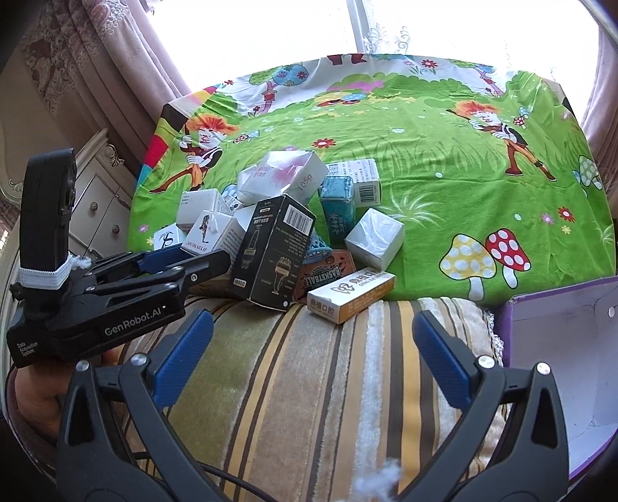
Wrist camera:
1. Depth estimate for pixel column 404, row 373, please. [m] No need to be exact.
The depth of pixel column 404, row 373 is 0.11 meters.
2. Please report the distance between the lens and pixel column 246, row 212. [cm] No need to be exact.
The z-distance from the camera to pixel column 246, row 212 is 27 centimeters.
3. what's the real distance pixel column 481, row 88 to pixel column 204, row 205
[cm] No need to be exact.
The Euclidean distance from pixel column 481, row 88 to pixel column 204, row 205 measures 64 centimeters.
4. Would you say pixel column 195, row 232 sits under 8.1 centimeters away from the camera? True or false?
False.
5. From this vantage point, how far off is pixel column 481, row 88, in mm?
Pixel column 481, row 88 is at a depth of 382 millimeters.
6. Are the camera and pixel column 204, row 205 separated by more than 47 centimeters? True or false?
False.
